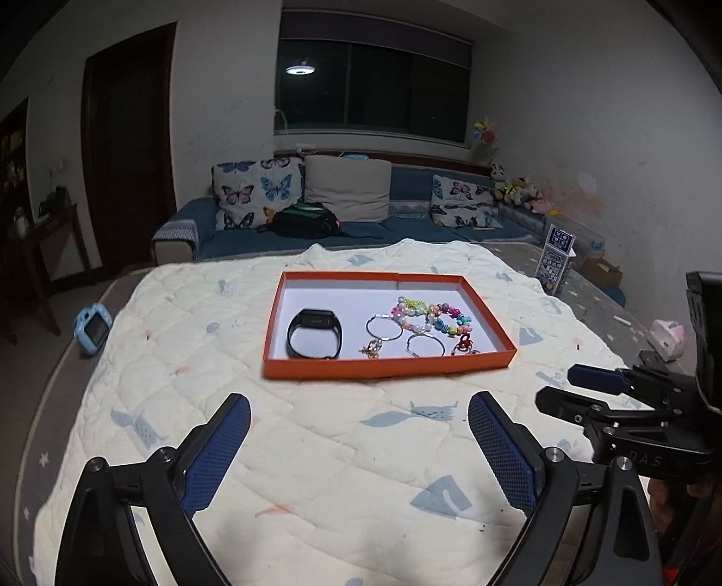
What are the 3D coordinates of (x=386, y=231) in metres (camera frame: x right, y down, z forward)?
(0.159, -0.383, 1.737)

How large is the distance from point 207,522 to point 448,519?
0.638 ft

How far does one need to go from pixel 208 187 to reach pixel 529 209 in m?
2.486

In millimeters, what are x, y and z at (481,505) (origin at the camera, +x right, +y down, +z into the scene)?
(103, 176, 173)

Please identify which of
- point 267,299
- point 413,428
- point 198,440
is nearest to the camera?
point 198,440

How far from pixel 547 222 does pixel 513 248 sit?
1.399 meters

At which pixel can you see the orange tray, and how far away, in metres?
(389, 367), 0.293 metres

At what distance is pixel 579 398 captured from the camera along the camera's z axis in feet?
0.424

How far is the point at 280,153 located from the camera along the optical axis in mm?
1980

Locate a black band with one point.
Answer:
(315, 335)

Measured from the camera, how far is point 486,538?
5.72 inches

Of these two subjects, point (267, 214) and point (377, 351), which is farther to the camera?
point (267, 214)

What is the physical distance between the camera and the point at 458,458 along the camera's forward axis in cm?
21.7

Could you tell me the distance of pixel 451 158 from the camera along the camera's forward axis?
270.9 centimetres

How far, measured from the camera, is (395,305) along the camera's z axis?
42.5cm

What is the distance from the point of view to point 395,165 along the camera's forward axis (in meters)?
2.197

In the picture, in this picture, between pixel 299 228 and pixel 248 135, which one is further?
pixel 248 135

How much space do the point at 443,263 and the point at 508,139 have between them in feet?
8.002

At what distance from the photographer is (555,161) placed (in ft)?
5.647

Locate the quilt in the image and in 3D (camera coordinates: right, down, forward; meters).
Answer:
(311, 454), at (-0.043, 0.140, 0.217)
